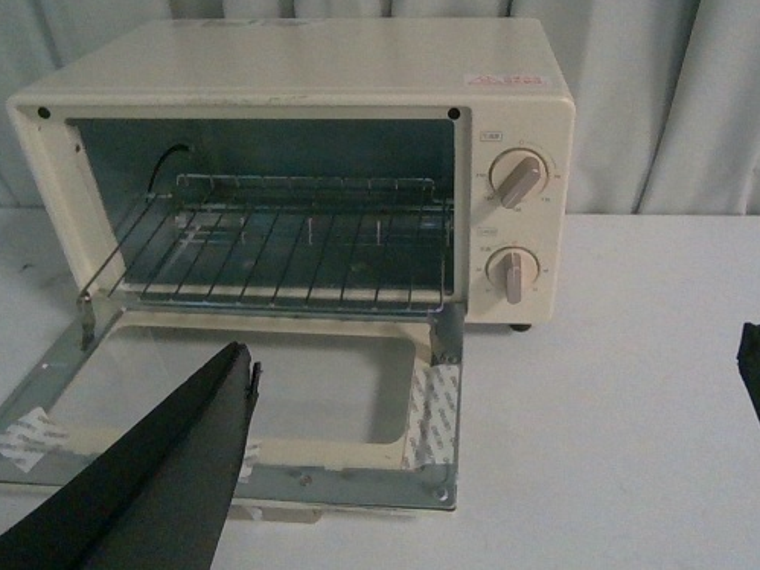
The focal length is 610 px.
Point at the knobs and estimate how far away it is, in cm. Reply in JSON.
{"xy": [518, 179], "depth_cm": 37.2}
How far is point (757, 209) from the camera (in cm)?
63.1
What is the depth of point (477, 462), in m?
0.38
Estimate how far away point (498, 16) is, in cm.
53.7
